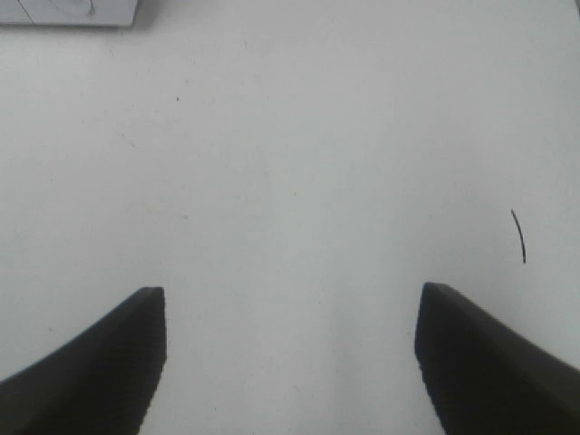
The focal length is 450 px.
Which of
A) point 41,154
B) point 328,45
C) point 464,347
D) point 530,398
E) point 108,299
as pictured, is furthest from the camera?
point 328,45

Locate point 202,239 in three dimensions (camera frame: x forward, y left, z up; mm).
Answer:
(351, 68, -30)

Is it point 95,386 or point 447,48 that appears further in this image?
point 447,48

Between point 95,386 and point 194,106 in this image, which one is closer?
point 95,386

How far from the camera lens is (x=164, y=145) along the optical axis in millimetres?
383

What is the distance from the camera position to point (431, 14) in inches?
17.42

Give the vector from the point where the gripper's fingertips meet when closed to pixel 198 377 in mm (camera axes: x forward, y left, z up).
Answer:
(193, 63, -90)

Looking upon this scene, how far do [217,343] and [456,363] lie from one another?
249mm

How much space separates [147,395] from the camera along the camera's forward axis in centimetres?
10.7

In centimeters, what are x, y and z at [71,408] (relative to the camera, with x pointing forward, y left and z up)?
(7.1, 3.4, -3.2)

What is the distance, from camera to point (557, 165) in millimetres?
382

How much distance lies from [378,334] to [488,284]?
93 millimetres

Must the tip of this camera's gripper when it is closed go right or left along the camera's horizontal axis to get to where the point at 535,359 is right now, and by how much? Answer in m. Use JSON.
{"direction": "right", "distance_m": 0.044}

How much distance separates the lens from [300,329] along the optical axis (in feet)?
1.07

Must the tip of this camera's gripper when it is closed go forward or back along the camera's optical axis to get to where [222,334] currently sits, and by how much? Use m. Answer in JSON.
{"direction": "forward", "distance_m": 0.204}

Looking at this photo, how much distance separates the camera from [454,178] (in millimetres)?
374

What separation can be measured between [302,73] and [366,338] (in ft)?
0.77

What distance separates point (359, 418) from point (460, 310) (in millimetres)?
237

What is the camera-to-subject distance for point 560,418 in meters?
0.06

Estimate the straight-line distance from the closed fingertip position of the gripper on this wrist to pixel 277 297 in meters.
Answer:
0.22

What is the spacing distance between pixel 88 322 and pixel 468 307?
298 millimetres

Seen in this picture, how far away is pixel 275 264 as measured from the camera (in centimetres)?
34.4

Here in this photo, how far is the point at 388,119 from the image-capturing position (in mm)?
396

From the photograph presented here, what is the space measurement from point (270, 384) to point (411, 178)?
0.19 meters

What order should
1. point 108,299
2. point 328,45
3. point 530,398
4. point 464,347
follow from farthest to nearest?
point 328,45 > point 108,299 > point 464,347 > point 530,398

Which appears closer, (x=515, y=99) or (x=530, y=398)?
(x=530, y=398)

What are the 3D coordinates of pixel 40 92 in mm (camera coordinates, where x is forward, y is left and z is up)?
(402, 219, 95)
